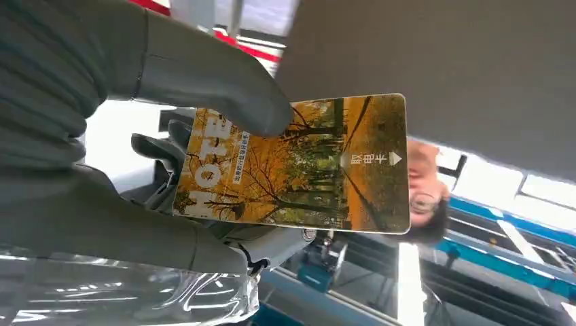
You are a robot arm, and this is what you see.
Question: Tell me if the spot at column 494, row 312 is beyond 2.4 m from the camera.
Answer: yes

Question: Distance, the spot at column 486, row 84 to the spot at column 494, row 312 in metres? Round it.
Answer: approximately 3.97 m

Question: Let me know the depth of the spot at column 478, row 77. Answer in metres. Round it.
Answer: approximately 0.16 m

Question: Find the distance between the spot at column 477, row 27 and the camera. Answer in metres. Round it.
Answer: approximately 0.16 m

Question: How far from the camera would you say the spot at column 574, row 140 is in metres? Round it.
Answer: approximately 0.15 m

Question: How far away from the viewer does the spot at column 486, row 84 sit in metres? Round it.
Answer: approximately 0.16 m

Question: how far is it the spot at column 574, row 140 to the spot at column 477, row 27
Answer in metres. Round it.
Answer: approximately 0.08 m

